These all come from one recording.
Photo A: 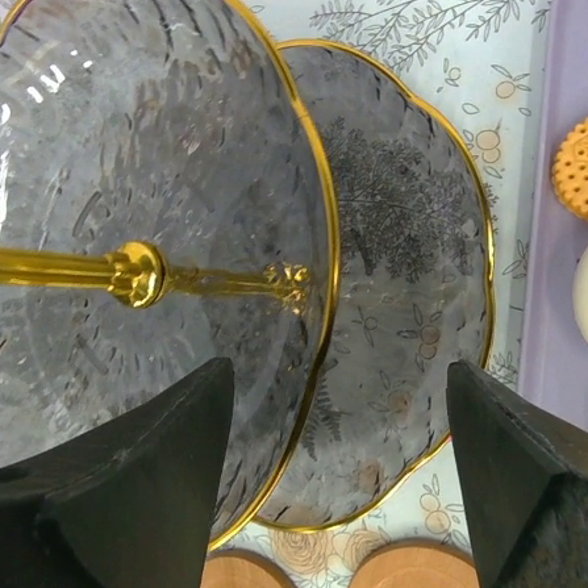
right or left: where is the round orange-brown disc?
right

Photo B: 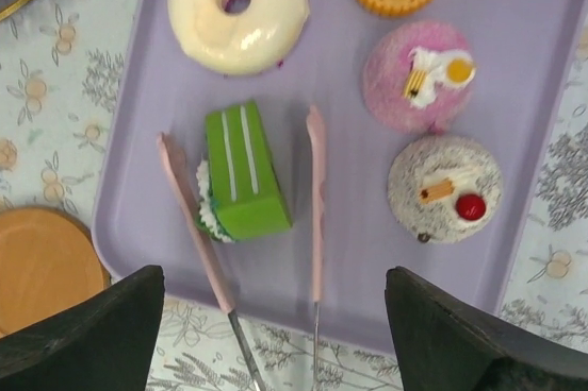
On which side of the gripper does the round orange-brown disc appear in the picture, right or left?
left

